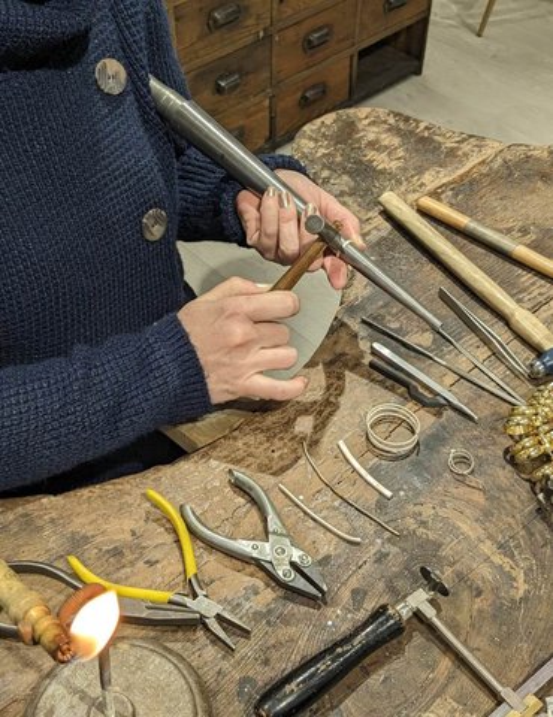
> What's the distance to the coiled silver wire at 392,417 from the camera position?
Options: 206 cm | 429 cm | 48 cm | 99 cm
99 cm
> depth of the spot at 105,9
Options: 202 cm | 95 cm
95 cm
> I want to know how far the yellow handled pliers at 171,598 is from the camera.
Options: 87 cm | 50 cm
87 cm
